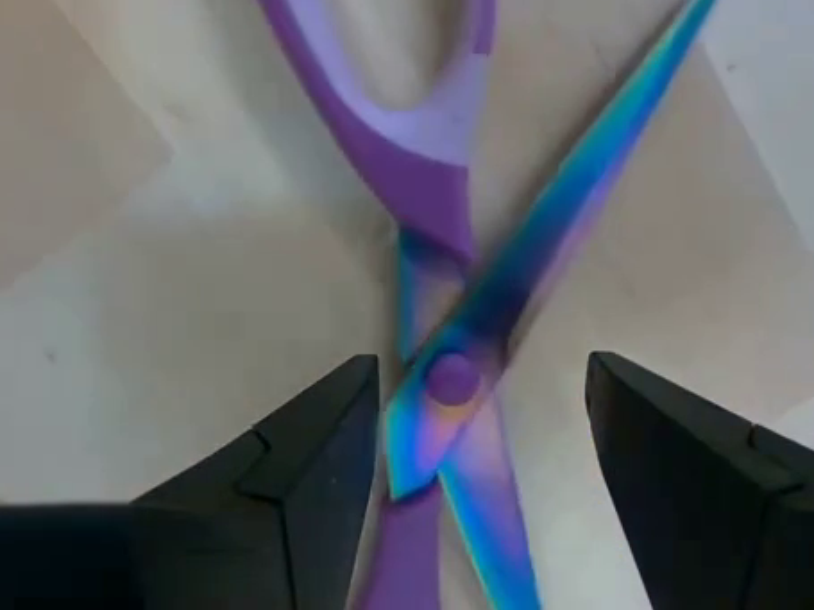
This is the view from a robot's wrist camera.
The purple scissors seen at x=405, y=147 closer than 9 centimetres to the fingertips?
Yep.

